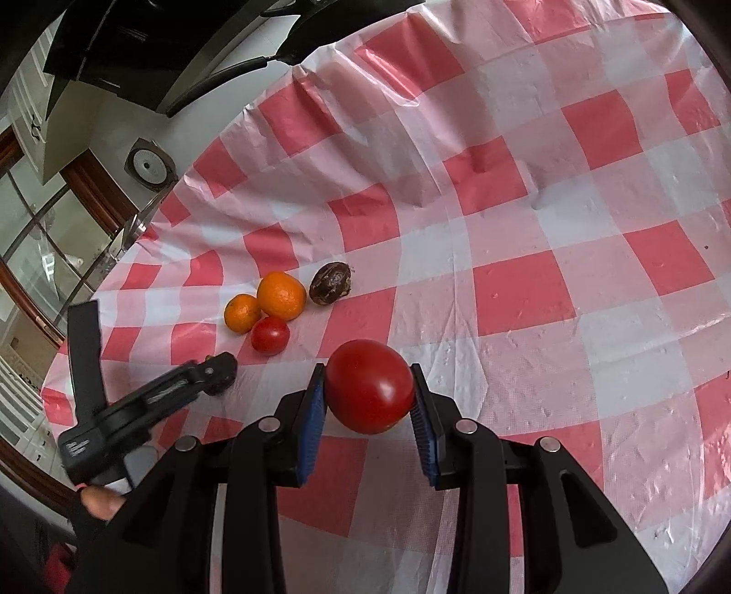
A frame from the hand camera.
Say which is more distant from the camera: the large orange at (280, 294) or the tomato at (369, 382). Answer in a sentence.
From the camera's viewpoint, the farther of the large orange at (280, 294) and the tomato at (369, 382) is the large orange.
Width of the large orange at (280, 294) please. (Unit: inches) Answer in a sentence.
The true width of the large orange at (280, 294) is 1.7 inches.
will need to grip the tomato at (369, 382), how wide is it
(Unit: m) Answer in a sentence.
Edge to edge, the tomato at (369, 382) spans 0.033 meters.
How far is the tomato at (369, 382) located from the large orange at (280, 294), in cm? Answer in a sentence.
Taking depth into account, the tomato at (369, 382) and the large orange at (280, 294) are 15.3 centimeters apart.
